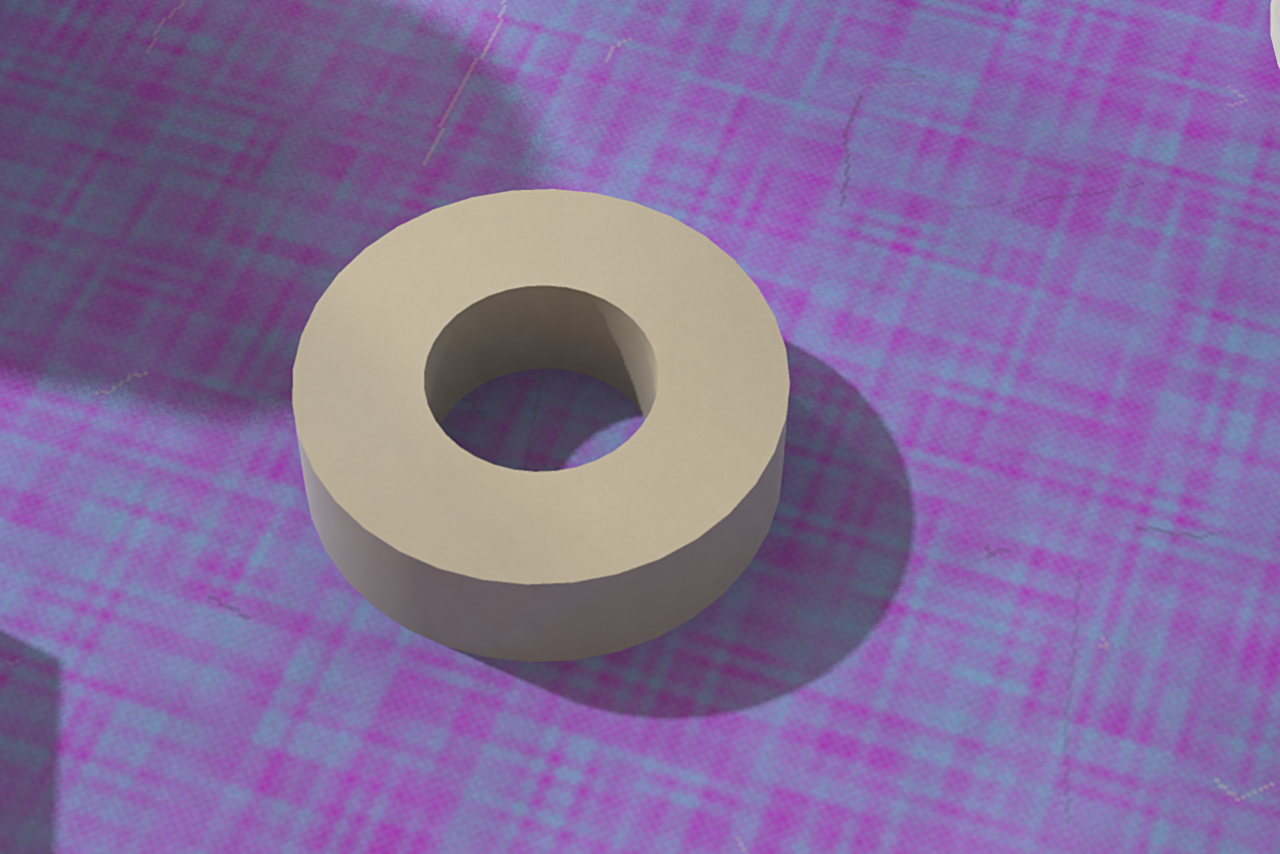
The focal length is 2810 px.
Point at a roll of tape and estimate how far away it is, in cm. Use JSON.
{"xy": [547, 531], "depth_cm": 36.7}
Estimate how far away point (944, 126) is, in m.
0.436
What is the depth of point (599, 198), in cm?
40.1
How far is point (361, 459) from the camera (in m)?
0.374
